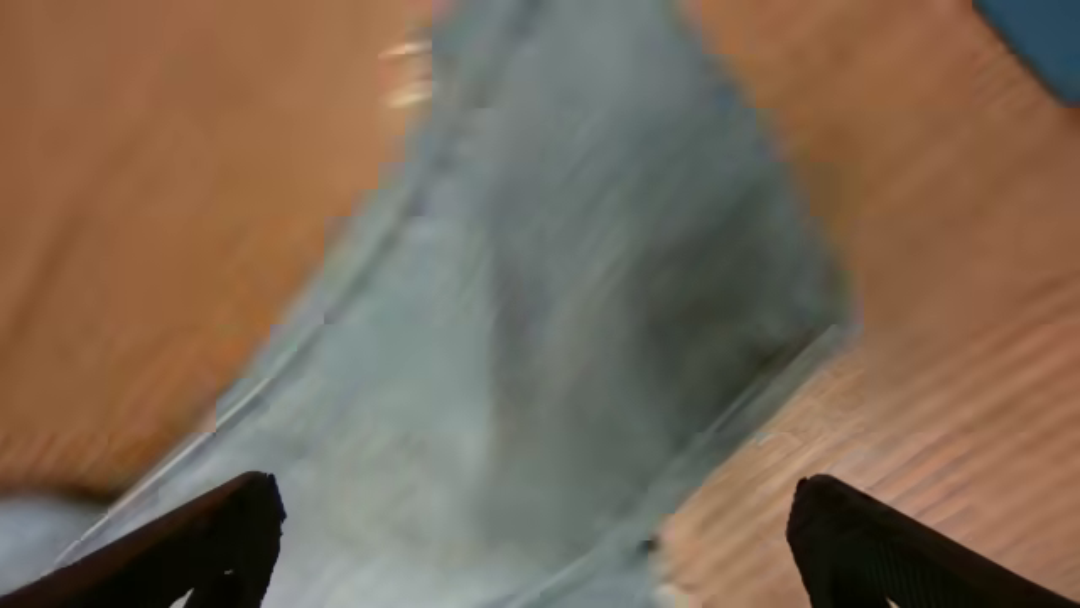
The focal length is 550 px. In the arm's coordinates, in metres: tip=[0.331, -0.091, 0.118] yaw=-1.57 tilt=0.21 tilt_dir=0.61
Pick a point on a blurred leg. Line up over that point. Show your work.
Blurred leg: pixel (557, 338)
Going straight down, the gripper lands at: (576, 308)
Offset right in the picture ~ -0.007 m
Offset up in the picture ~ -0.013 m
Picture right, in the arm's axes = (cos(yaw), sin(yaw)) = (cos(-1.57), sin(-1.57)) = (0.001, -1.000)
Picture up, in the arm's axes = (-sin(yaw), cos(yaw)) = (1.000, 0.001)
Move = offset right * picture right + offset up * picture up = -0.007 * (0.001, -1.000) + (-0.013) * (1.000, 0.001) = (-0.013, 0.007) m
Target = tip + move = (0.331, -0.091) + (-0.013, 0.007) = (0.318, -0.084) m
Distance to move = sqrt((-0.013)**2 + 0.007**2) = 0.015 m
Lined up already (within 0.02 m)? 0.015 < 0.02, so yes
